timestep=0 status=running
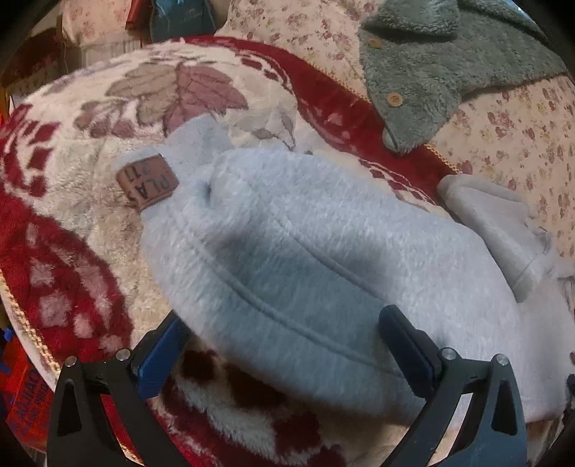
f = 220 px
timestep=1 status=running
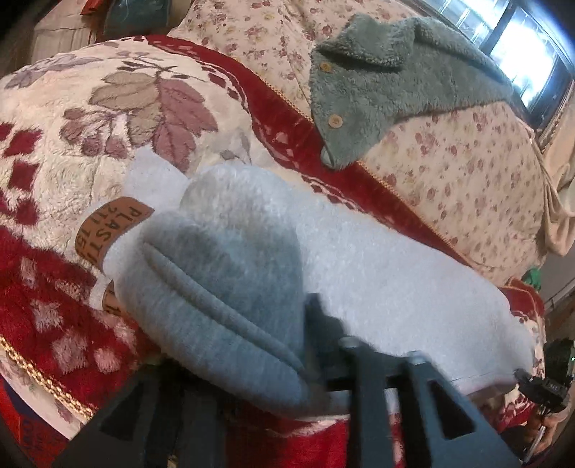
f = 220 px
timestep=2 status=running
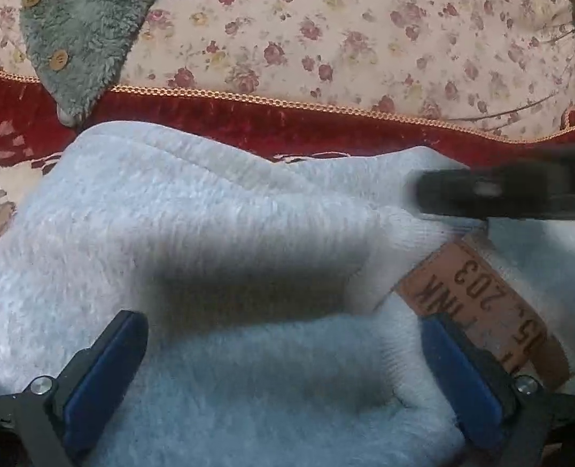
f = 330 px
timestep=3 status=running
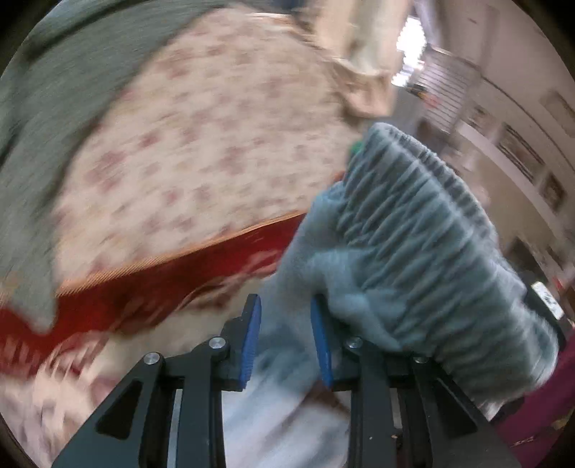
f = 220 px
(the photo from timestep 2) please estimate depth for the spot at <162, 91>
34.3 cm
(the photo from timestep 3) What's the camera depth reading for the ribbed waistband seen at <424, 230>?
6.7 cm
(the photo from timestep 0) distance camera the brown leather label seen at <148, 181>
11.1 cm
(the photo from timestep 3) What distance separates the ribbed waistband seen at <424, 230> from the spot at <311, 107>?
64.2 cm
